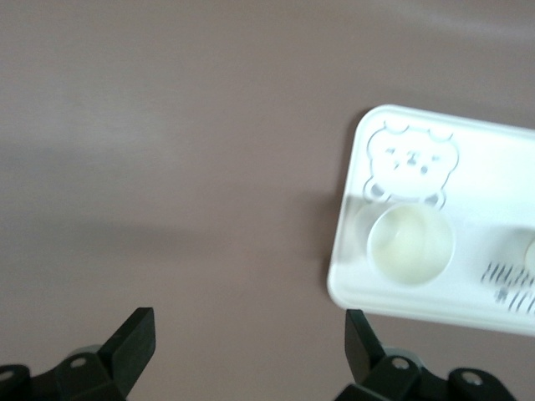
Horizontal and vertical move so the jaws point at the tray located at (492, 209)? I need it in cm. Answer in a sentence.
Pointing the fingers straight at the tray calls for a shift of 25.8 cm right and 3.9 cm up.
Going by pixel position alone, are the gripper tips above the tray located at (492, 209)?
No.
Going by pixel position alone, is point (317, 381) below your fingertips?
Yes.
